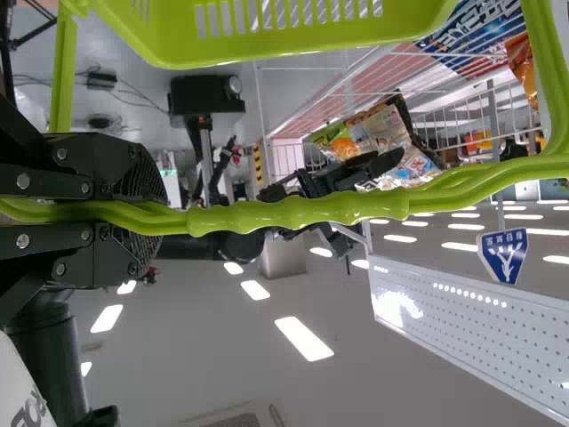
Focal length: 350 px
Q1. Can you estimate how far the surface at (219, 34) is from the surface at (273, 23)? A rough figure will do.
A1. 2 in

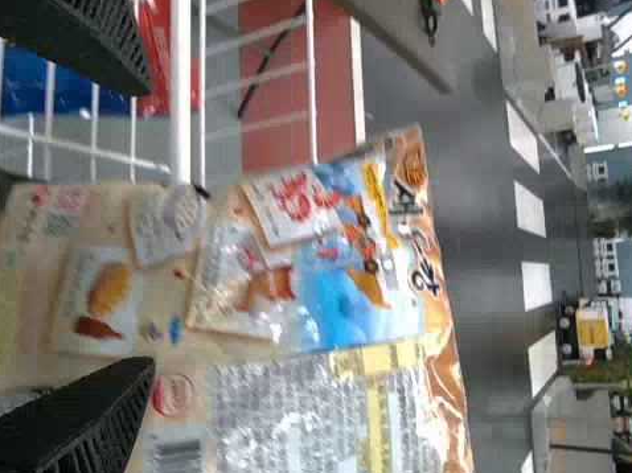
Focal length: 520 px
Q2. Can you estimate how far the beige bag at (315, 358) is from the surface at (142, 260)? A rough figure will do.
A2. 3 in

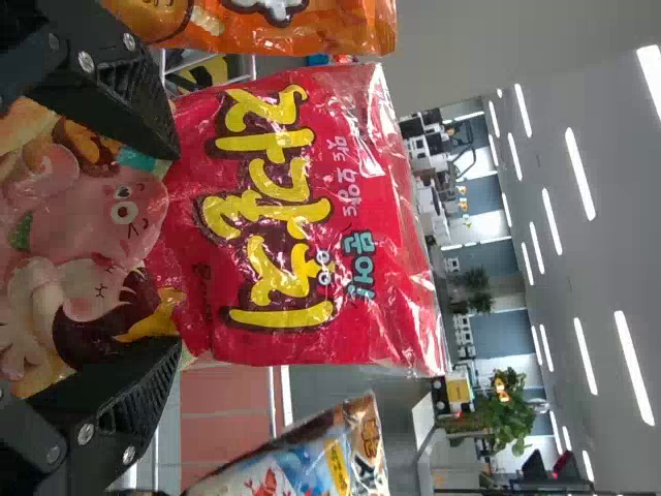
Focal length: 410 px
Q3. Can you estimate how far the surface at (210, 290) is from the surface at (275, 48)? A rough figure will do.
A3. 7 in

